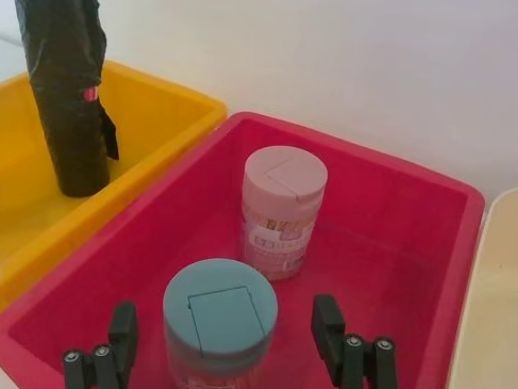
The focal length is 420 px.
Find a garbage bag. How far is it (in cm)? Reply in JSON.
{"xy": [63, 35], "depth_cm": 25.7}
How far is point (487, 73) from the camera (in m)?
0.31
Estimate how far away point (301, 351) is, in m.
0.26
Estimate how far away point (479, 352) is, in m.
0.26
